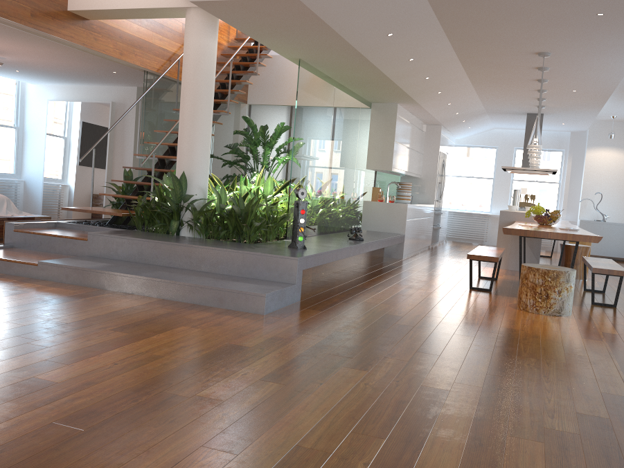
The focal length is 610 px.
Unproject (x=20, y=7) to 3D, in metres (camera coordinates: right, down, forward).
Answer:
(-2.77, -2.14, 5.82)

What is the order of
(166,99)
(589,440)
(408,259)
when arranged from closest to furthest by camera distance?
(589,440) → (166,99) → (408,259)

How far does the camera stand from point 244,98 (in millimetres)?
10333

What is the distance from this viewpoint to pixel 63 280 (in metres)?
5.04

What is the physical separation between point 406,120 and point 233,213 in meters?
4.83

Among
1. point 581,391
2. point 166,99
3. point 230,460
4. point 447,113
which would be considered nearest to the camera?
point 230,460

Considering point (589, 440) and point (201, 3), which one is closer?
point (589, 440)

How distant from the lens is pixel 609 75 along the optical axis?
7192 millimetres

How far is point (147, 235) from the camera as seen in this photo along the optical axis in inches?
230

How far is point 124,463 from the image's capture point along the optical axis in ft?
6.55

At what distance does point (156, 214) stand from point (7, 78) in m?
6.11

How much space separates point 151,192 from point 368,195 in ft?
13.5

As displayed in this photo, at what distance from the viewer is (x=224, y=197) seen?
242 inches

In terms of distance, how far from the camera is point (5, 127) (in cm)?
1047

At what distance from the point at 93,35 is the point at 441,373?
5.52 metres

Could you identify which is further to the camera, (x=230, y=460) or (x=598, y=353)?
(x=598, y=353)

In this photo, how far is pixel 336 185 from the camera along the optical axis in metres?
7.97

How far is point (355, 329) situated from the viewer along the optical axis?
13.8 ft

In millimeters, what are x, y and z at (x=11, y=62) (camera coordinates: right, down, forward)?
(-4189, -2389, 8554)

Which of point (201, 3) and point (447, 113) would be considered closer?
point (201, 3)

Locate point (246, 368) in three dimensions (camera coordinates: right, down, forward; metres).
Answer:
(-0.33, 0.69, 3.12)

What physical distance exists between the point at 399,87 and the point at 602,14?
2.93m

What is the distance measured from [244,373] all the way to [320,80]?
4.67m
